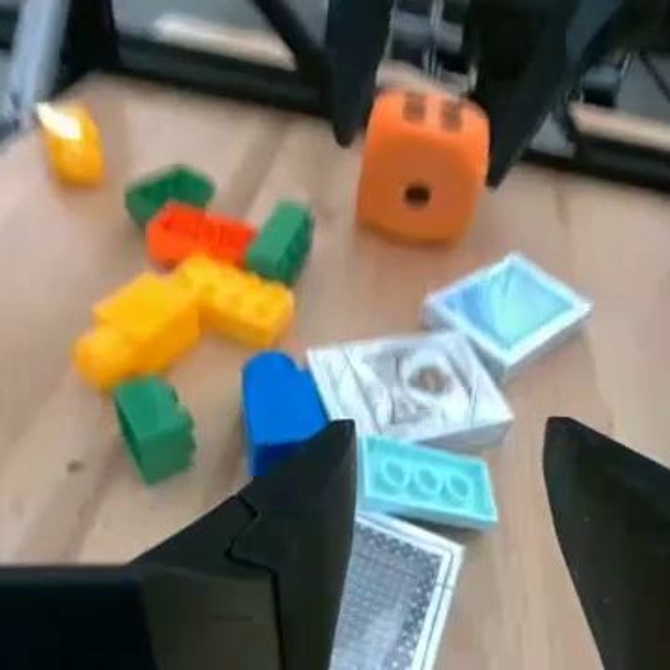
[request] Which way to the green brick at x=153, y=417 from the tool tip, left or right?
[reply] That's left.
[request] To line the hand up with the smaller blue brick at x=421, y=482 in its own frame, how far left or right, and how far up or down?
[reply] Move the gripper 0.002m right and 0.097m down.
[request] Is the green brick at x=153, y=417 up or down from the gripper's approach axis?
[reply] The gripper should go down.
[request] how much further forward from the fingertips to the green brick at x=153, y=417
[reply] 0.122m along the approach axis.
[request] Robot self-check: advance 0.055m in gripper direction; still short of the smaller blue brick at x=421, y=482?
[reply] yep
